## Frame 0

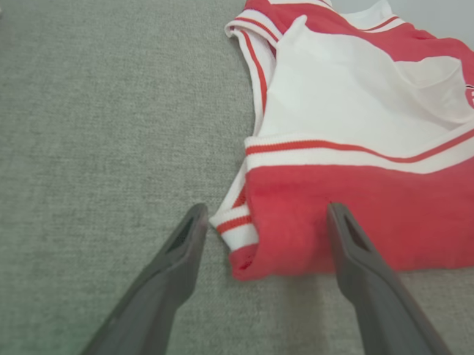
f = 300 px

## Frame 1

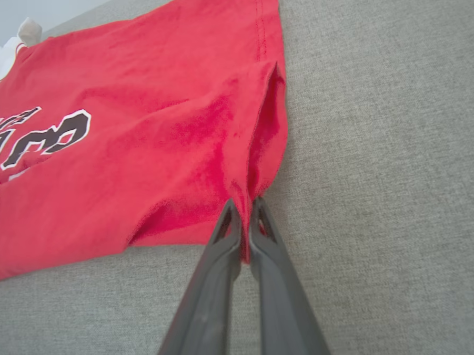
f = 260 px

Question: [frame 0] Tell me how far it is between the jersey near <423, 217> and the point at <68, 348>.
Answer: 142 millimetres

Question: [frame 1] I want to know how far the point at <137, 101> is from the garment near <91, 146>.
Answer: 46 millimetres

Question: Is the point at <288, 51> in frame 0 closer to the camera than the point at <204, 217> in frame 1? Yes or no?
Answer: no

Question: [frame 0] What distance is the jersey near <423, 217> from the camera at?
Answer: 125 millimetres

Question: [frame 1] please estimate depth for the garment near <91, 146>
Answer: 172 millimetres

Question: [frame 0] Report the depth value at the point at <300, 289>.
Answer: 104 millimetres

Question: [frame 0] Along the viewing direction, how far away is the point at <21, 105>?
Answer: 129 millimetres

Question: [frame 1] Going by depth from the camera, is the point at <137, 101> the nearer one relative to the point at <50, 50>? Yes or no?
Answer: yes

